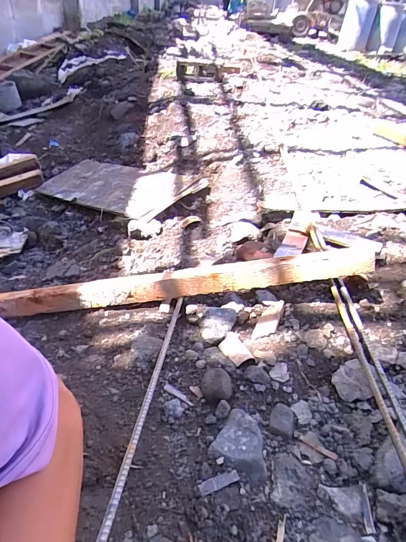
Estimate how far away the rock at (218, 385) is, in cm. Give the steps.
Opposite edges: (216, 367), (216, 403)
Physical span ≈ 5.8 cm
Span in pixels = 403 − 367 = 36 px
Focal length ≈ 370 px
Depth = focal length × physical span ÷ span in pixels = 370 × 5.8 ÷ 36 = 59.6 cm
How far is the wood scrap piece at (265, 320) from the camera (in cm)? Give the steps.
Opposite edges: (283, 301), (252, 339)
Physical span ≈ 9.9 cm
Span in pixels = √((283 − 252)² + (339 − 301)²) = 49 px
Depth = focal length × physical span ÷ span in pixels = 370 × 9.9 ÷ 49 = 74.8 cm
